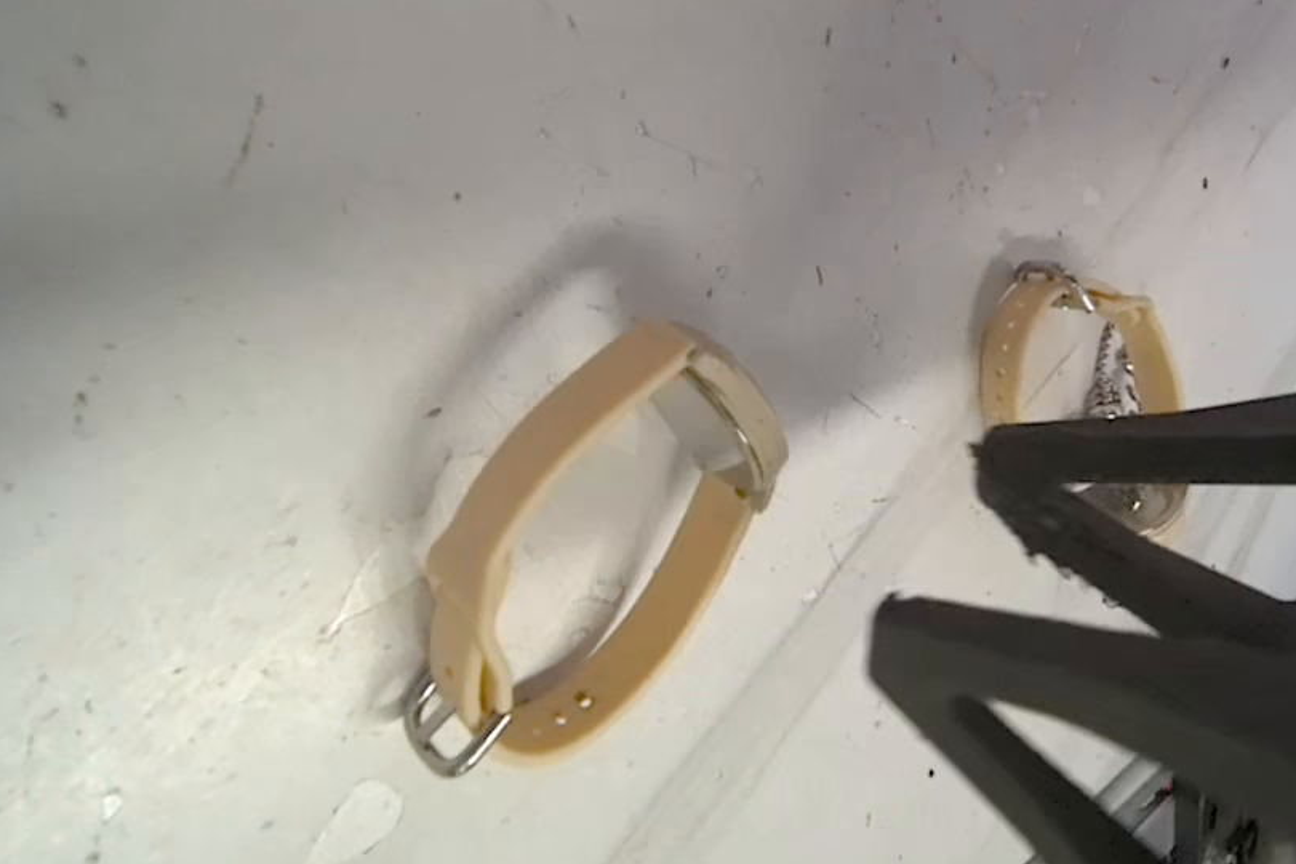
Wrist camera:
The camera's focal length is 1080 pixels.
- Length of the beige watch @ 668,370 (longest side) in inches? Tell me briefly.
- 3.3 inches or so.
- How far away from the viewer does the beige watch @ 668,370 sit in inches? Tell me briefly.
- Estimated at 6.8 inches.
